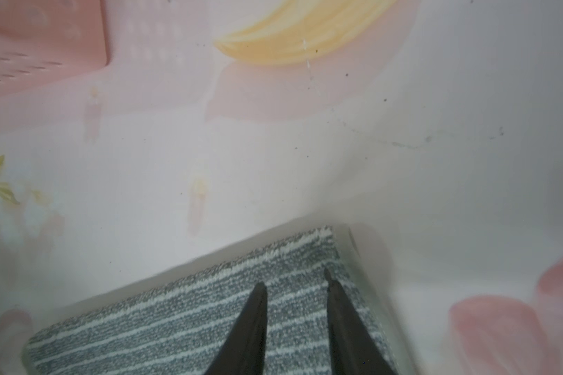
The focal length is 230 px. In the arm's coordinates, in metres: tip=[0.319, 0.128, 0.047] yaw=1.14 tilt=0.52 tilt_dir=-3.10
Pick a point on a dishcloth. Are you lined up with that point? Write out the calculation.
Dishcloth: pixel (162, 332)
Going straight down, the gripper lands at: (312, 261)
Gap right in the picture: about -0.103 m
Gap up in the picture: about -0.057 m
Picture right, in the arm's axes = (cos(yaw), sin(yaw)) = (cos(1.14), sin(1.14)) = (0.418, 0.909)
Picture up, in the arm's axes = (-sin(yaw), cos(yaw)) = (-0.909, 0.418)
Move = gap right * picture right + gap up * picture up = -0.103 * (0.418, 0.909) + (-0.057) * (-0.909, 0.418) = (0.009, -0.117) m
Goal = tip + move = (0.319, 0.128) + (0.009, -0.117) = (0.328, 0.011) m
Distance to move = sqrt(0.009^2 + (-0.117)^2) = 0.117 m
Lined up (within 0.02 m)? 0.117 >= 0.02, so no
